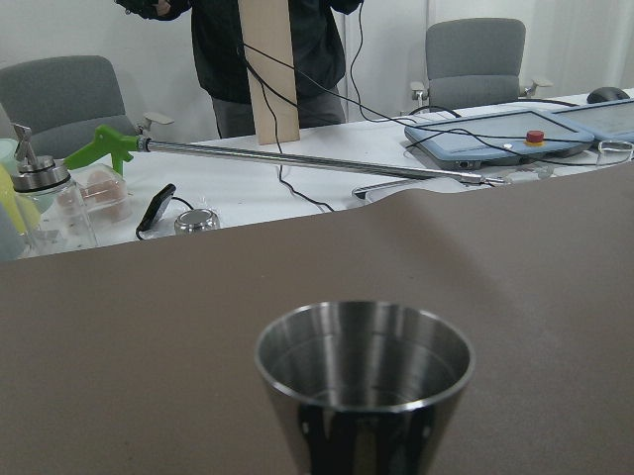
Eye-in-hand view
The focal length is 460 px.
Input: Depth to the spot at pixel column 63, row 246, please. Use a full sentence.
Output: The camera's distance to the spot at pixel column 63, row 246 comes out to 0.471 meters.
Input: What distance separates the spot at pixel column 424, row 122 from the spot at pixel column 53, row 289? Reply in plain English.
Output: Straight-line distance, the spot at pixel column 424, row 122 to the spot at pixel column 53, row 289: 0.805 meters.
Input: Say the depth of the spot at pixel column 116, row 110. Use a full sentence.
Output: By my estimate, the spot at pixel column 116, row 110 is 1.899 meters from the camera.
Input: the depth at the spot at pixel column 53, row 289? Use a full sentence.
Output: The spot at pixel column 53, row 289 sits 0.370 meters from the camera.
